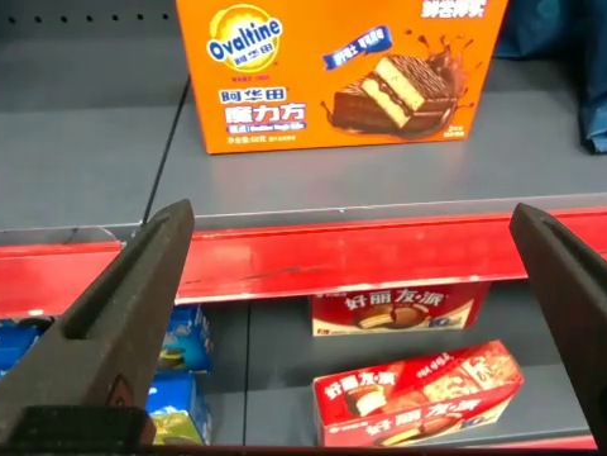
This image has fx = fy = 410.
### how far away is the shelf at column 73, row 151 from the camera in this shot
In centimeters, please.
About 29.0 centimetres

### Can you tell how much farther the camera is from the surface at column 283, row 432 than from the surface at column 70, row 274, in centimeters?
About 30.7 centimetres

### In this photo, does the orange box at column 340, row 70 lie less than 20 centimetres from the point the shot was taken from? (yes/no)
No

